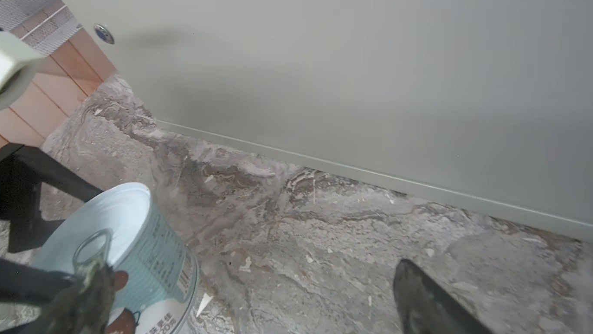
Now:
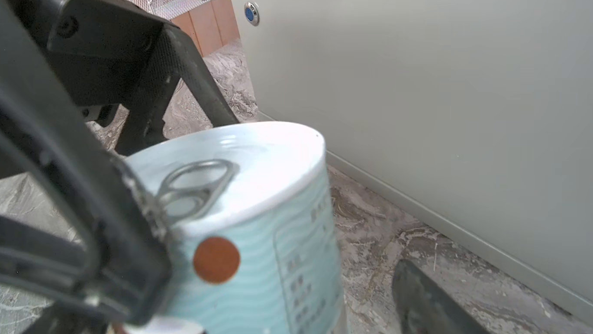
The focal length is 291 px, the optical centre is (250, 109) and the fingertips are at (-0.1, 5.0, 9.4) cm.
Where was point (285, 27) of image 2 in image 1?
[142, 37]
